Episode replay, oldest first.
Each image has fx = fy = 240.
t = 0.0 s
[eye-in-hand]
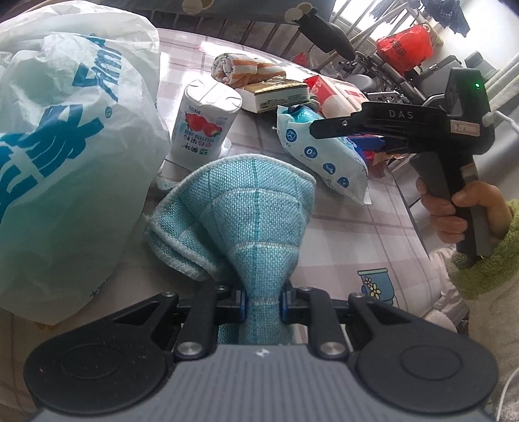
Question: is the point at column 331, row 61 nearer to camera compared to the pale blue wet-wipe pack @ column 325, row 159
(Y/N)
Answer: N

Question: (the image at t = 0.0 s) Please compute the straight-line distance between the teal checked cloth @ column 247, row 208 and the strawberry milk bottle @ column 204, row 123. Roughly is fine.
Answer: roughly 88 mm

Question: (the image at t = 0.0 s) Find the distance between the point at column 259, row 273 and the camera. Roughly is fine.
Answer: roughly 113 mm

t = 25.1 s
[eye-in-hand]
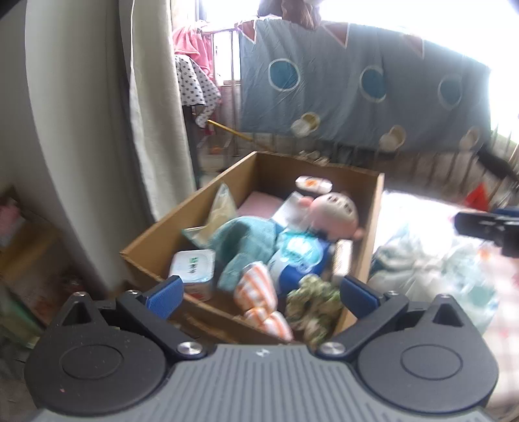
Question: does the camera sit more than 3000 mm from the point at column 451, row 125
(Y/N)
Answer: N

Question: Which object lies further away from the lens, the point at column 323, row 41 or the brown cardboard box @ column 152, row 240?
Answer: the point at column 323, row 41

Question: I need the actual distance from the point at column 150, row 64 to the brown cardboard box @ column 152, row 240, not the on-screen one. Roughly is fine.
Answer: roughly 623 mm

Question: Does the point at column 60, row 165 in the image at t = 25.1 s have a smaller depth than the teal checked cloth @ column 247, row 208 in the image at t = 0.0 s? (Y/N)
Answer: N

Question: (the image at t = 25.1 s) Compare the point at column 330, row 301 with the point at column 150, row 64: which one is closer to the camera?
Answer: the point at column 330, row 301

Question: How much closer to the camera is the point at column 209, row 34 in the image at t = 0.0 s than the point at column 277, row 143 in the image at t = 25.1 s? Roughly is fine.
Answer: 564 mm

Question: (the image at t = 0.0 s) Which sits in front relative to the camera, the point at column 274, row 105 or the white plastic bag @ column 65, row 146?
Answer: the white plastic bag @ column 65, row 146

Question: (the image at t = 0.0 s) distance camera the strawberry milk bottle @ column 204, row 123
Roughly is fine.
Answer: roughly 168 mm

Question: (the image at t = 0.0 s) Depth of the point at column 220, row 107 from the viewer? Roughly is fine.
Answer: roughly 162 mm

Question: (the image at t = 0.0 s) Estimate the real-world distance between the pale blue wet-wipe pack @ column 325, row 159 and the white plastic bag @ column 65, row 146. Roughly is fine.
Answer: roughly 234 mm

